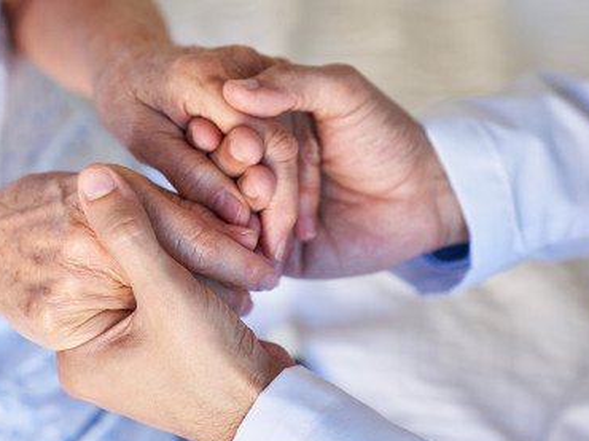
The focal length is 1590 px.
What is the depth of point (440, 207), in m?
0.84
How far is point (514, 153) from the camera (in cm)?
84.2
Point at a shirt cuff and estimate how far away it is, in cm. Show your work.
Location: (475, 202)
Edges: (468, 285), (471, 115)
Size in pixels = √((471 - 468)² + (285 - 115)²) = 170 px
Real size ≈ 9.0 cm
Distance = focal length × real size / size in pixels = 1590 × 9.0 / 170 = 84.2 cm
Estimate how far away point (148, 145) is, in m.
0.78
